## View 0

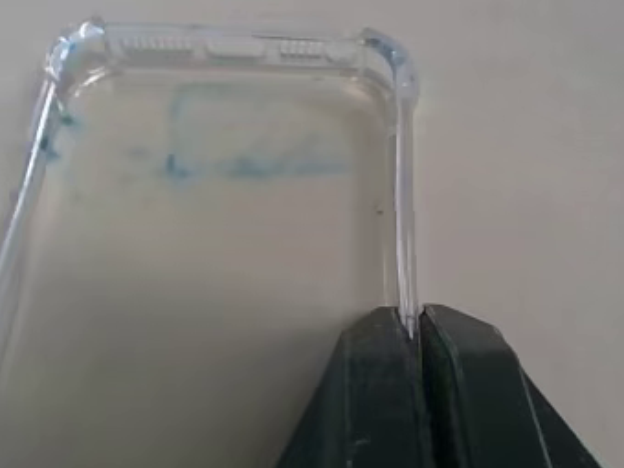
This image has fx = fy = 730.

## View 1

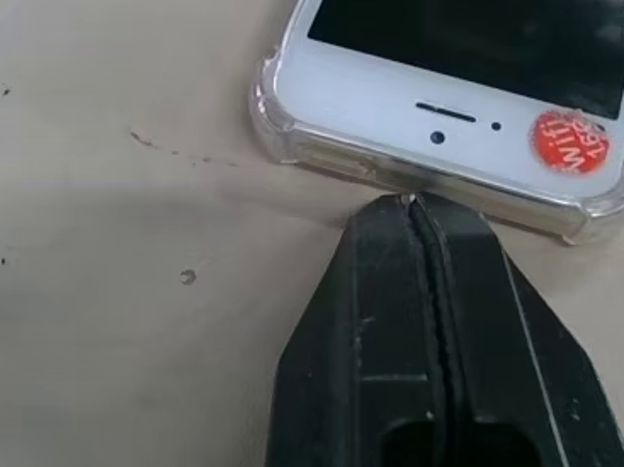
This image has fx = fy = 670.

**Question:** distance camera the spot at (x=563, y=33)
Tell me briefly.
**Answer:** Roughly 4.1 inches from the viewpoint.

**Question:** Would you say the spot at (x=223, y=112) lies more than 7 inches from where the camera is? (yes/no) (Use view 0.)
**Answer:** no

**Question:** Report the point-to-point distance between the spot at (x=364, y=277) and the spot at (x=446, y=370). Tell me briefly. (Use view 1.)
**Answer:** ~0.6 inches

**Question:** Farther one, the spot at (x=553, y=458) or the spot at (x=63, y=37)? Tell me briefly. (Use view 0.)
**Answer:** The spot at (x=63, y=37) is further.

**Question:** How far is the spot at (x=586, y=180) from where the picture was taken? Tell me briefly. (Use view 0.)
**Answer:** It's about 4.4 inches away.

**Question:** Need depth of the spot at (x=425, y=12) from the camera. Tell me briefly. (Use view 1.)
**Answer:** Close to 4.2 inches.

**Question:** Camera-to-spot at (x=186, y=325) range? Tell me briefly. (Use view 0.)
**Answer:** The camera is 4.1 inches from the spot at (x=186, y=325).

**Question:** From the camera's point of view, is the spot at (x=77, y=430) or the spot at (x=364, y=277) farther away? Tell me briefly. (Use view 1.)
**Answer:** The spot at (x=77, y=430) sits farther back.

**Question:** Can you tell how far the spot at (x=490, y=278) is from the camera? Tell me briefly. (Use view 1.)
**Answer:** 2.8 inches or so.

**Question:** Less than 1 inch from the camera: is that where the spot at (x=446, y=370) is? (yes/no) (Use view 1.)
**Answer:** no

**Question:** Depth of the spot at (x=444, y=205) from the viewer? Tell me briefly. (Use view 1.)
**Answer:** It's roughly 3.6 inches from the lens.

